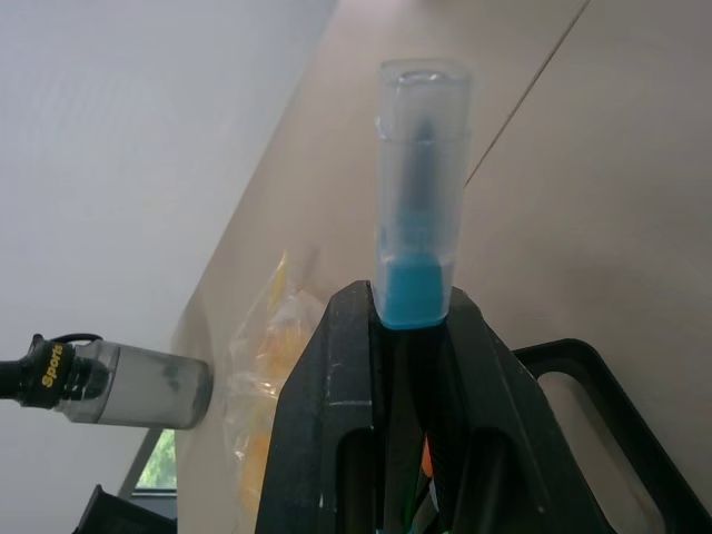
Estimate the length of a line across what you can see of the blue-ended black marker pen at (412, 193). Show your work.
Real span ≈ 1.2 cm
Endpoints: (378, 193), (461, 194)
Apparent span = √((461 - 378)² + (194 - 193)²) = 83 px
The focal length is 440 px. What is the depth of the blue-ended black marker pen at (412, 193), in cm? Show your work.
Depth = focal length × real span / apparent span = 440 × 1.2 / 83 = 6.4 cm
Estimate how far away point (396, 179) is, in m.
0.062
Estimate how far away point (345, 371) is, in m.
0.063
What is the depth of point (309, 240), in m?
0.391
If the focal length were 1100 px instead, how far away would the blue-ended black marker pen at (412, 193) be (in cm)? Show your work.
Depth = focal length × real span / apparent span = 1100 × 1.2 / 83 = 15.9 cm
